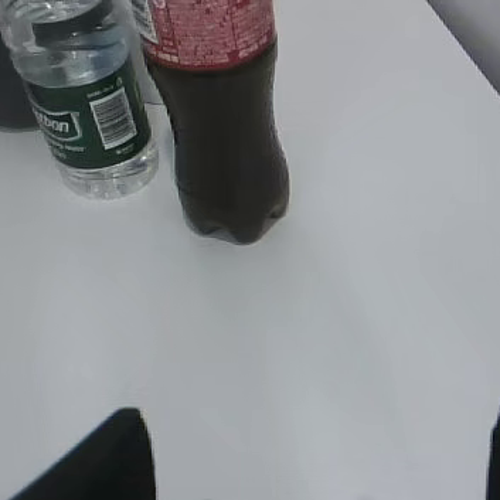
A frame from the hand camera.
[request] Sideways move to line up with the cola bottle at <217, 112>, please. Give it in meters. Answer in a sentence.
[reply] The lateral offset of the cola bottle at <217, 112> from the gripper fingertips is 0.043 meters left.
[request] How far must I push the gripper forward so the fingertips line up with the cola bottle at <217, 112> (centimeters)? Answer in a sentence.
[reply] The cola bottle at <217, 112> lies ahead of the gripper tips, along the gripper axis, by 21.5 centimeters.
